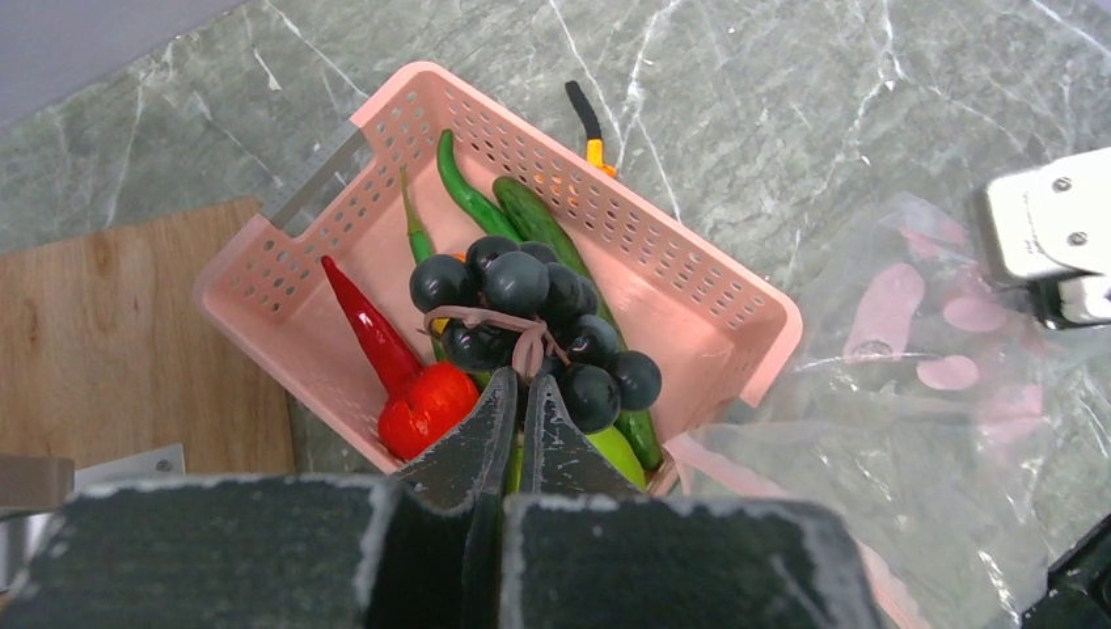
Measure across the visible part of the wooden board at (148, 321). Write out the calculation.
True span ≈ 16.7 cm
Edges: (148, 222), (148, 450)
Apparent span = 450 − 222 = 228 px
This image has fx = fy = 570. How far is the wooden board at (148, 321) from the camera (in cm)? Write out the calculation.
Distance from the camera = focal length × true span / apparent span = 570 × 16.7 / 228 = 41.8 cm
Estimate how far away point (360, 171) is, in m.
0.380
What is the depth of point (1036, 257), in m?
0.202
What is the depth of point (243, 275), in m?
0.343
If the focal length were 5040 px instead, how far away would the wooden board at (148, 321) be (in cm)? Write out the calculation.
Distance from the camera = focal length × true span / apparent span = 5040 × 16.7 / 228 = 369.2 cm
